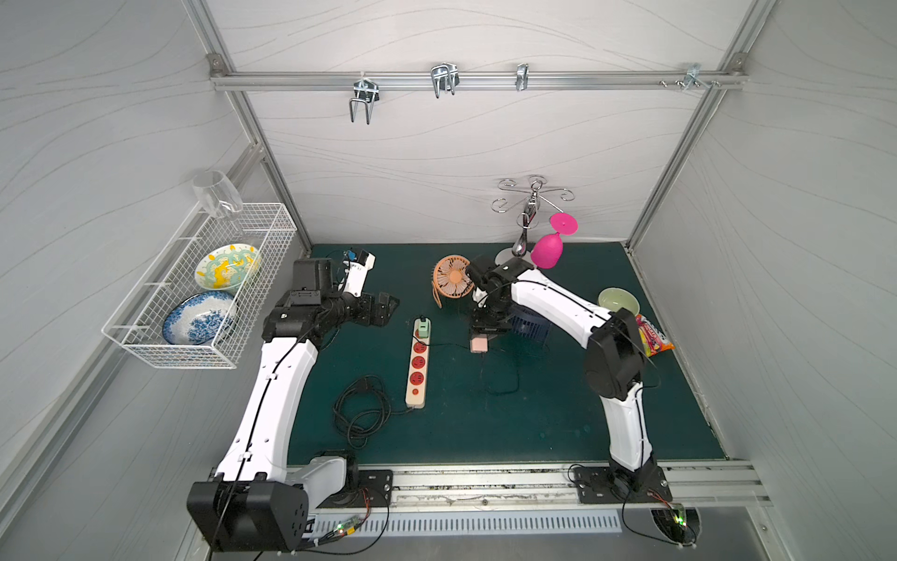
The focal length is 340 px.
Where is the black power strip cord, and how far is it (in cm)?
(373, 409), 84.0 cm
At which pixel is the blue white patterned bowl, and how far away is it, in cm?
(201, 318), 64.4 cm
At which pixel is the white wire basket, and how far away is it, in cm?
(202, 301), 64.2 cm
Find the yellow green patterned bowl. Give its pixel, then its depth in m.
(229, 268), 0.724 m
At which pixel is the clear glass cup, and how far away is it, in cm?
(211, 186), 64.7 cm
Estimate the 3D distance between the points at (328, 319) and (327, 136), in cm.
63.1
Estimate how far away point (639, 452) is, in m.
0.628
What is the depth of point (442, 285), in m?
1.021
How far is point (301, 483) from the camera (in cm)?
48.7
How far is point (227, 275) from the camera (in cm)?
71.7
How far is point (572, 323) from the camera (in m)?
0.569
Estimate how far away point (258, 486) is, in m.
0.376
